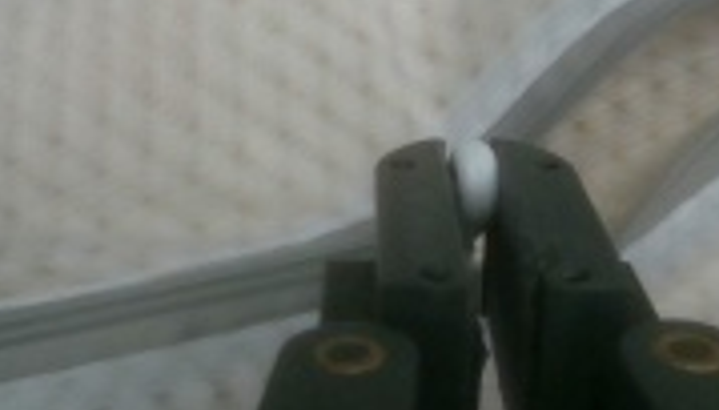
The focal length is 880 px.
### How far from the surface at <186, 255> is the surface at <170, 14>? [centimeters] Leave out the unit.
4.5

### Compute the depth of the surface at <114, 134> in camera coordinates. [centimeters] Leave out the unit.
13.8

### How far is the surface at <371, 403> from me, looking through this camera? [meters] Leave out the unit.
0.063

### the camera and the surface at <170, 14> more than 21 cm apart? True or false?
false

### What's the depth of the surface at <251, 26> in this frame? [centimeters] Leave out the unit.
14.2

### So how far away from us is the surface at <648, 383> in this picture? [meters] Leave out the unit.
0.064

